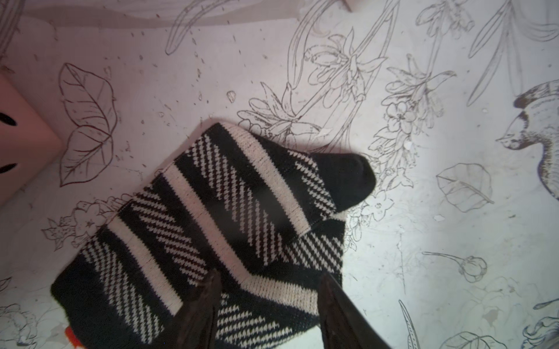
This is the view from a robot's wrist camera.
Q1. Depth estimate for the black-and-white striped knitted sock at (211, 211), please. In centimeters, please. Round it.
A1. 11 cm.

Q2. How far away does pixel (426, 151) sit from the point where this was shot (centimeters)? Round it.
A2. 13 cm.

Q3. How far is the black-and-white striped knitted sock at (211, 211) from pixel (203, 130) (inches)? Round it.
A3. 2 in.

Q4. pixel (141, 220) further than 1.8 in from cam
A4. Yes.

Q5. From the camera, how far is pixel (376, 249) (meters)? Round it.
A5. 0.14 m.

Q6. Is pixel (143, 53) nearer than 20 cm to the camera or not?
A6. Yes.

